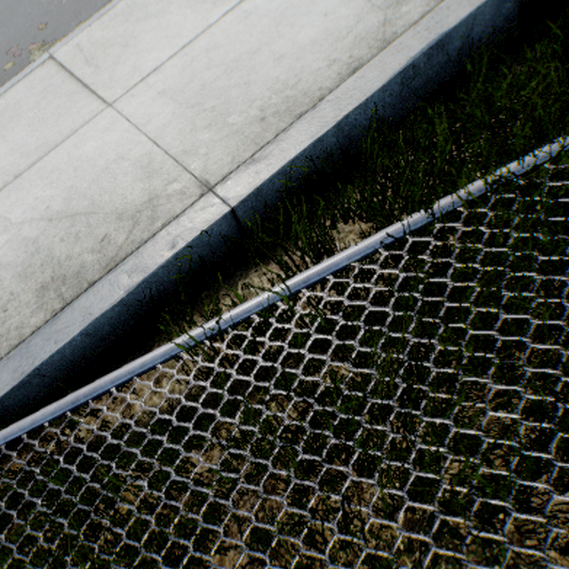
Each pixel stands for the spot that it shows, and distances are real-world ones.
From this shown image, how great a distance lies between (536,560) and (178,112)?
2602 mm

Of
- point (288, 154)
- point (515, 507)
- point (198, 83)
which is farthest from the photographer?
point (198, 83)

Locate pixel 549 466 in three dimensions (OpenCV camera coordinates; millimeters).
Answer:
(715, 503, 1394)

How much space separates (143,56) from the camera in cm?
326

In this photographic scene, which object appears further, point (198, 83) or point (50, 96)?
point (50, 96)

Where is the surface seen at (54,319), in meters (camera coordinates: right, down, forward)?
(-1.11, 0.17, 2.10)

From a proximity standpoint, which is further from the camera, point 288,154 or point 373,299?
point 288,154

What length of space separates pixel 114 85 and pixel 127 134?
657 millimetres

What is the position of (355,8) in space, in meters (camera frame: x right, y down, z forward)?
(0.38, -1.57, 2.78)

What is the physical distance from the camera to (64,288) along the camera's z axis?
7.19ft

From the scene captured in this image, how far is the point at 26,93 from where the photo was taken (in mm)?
3529

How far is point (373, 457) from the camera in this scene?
55.5 inches

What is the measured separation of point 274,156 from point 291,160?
101 millimetres

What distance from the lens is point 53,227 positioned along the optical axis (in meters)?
2.49

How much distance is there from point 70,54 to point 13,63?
135 centimetres

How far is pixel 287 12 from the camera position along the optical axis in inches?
117

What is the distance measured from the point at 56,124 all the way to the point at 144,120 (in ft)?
2.68

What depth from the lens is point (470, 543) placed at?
1.35m

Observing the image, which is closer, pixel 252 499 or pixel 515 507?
pixel 515 507

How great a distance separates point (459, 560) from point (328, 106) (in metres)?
1.95

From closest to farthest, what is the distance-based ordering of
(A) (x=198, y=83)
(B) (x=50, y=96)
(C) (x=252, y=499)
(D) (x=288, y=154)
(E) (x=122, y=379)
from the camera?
(C) (x=252, y=499), (E) (x=122, y=379), (D) (x=288, y=154), (A) (x=198, y=83), (B) (x=50, y=96)

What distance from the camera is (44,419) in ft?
5.81

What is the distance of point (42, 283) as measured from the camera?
88.9 inches
